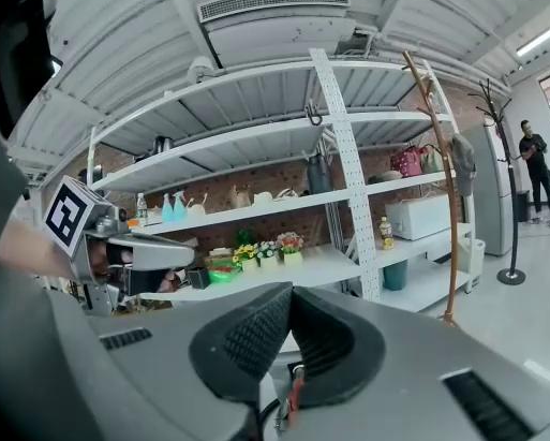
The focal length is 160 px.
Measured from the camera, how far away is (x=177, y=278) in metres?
0.984

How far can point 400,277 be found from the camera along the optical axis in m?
0.988

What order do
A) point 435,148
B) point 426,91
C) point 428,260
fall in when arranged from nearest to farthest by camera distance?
point 426,91
point 435,148
point 428,260

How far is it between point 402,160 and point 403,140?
57.8 cm

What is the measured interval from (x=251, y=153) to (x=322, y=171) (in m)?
0.610

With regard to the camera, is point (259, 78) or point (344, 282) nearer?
point (259, 78)

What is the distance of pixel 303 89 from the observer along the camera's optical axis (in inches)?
39.24

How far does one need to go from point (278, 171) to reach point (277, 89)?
0.684 m

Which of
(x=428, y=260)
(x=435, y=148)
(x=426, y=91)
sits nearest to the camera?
(x=426, y=91)

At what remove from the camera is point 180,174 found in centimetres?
127.1

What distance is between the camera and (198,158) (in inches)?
41.26

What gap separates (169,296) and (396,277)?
61.82 inches

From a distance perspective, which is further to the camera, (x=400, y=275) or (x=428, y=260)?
(x=428, y=260)

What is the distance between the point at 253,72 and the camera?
0.757 m

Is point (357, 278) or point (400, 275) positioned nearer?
point (400, 275)

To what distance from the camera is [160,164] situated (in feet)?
3.014

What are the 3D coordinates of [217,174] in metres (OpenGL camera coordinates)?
(-0.534, 0.412, -1.421)

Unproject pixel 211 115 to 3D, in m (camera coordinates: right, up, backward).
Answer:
(-0.552, 0.863, -1.174)

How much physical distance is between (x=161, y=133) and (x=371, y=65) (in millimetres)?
1794

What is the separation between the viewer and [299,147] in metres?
1.155

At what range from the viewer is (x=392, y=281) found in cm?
102.2

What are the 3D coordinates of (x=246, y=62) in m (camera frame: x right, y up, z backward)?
(-0.352, 1.602, -1.241)

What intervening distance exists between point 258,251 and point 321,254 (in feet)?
1.489
